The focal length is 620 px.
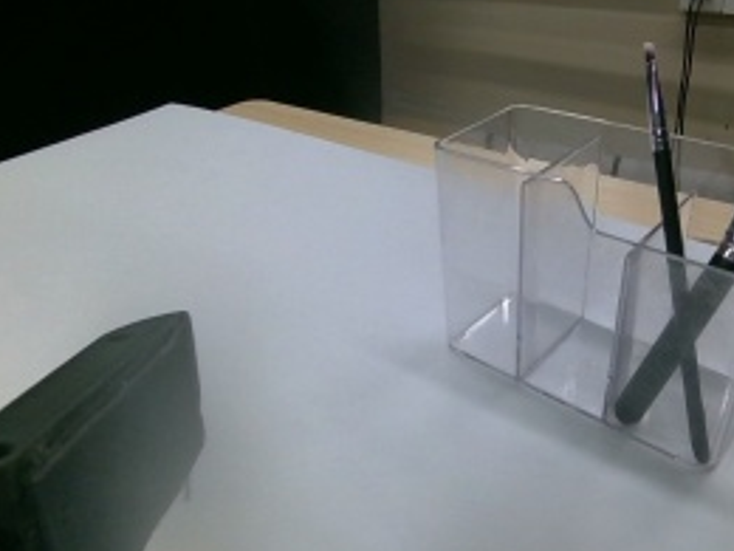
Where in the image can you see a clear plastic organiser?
(574, 281)

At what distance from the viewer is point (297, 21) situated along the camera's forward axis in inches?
47.19

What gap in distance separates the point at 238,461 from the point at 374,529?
2.56 inches

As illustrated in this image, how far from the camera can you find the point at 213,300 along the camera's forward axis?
0.347m

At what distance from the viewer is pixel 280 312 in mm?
330

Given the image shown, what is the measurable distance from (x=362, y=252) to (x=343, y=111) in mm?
1060

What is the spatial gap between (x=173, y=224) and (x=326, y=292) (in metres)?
0.148

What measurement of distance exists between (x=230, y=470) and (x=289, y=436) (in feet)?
0.085

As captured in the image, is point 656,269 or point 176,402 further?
point 656,269

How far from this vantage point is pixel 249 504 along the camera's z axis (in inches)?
9.06

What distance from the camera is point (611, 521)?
200 mm

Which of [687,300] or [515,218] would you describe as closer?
[687,300]

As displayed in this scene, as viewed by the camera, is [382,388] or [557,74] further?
[557,74]

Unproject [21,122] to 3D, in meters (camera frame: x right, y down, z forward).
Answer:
(-0.453, -0.201, 0.870)

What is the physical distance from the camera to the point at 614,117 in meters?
1.410

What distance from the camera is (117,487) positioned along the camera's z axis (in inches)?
2.81

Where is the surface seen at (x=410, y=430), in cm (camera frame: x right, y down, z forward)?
(1.8, 6.3, 24.8)

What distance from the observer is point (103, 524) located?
69 millimetres
